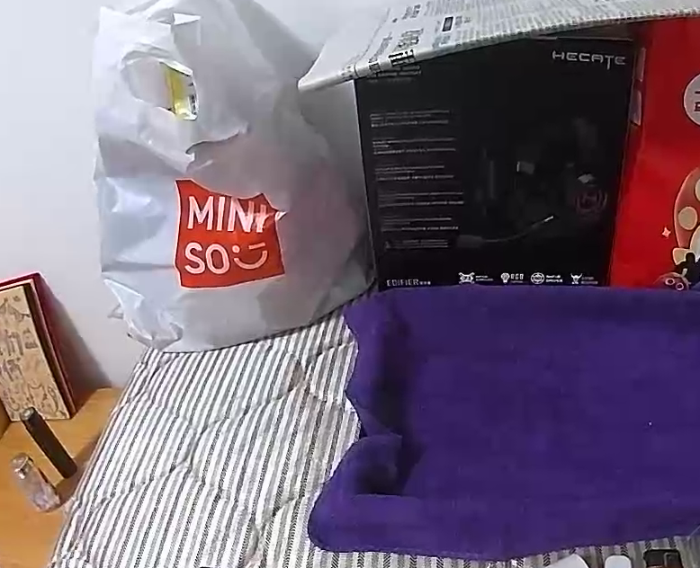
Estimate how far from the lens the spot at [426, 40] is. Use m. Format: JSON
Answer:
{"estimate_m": 0.32}
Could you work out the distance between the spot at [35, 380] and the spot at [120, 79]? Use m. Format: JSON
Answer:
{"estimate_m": 0.58}
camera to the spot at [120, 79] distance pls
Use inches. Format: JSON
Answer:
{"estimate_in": 13}
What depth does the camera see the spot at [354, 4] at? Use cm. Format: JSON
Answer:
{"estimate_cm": 47}
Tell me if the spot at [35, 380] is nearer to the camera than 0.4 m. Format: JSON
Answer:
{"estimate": false}
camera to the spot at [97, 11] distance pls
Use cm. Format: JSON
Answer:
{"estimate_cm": 51}
